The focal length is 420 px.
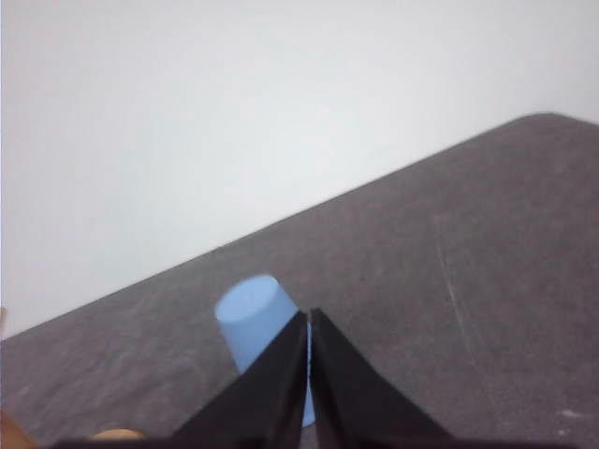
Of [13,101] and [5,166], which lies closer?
[13,101]

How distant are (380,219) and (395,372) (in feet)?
0.937

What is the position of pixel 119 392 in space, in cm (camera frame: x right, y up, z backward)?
(-22.3, -20.1, -50.5)

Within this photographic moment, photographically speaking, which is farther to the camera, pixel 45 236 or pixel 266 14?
pixel 45 236

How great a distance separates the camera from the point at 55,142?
2.217ft

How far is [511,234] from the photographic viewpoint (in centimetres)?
45.0

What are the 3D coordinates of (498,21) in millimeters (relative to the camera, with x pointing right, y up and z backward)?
(284, 300, -633)

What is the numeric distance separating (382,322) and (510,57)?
0.490 meters

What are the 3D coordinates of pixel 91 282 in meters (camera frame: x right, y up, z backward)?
(-0.404, -0.110, -0.795)

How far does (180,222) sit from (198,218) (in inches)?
1.34

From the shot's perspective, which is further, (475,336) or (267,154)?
(267,154)

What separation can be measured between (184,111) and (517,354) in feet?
1.848

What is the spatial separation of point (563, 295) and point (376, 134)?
418mm

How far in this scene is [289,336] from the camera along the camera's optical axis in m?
0.106

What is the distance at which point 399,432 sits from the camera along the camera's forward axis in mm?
68

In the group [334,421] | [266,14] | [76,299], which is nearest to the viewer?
[334,421]

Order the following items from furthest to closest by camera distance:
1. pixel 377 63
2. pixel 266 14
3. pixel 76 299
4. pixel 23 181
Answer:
pixel 76 299
pixel 23 181
pixel 377 63
pixel 266 14

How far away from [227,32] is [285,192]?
0.265 m

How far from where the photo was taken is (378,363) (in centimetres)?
37.3

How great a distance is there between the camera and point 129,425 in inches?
17.44

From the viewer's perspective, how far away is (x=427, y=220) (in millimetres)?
549

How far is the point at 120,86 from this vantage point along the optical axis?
0.643m

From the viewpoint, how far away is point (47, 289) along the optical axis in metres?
0.795
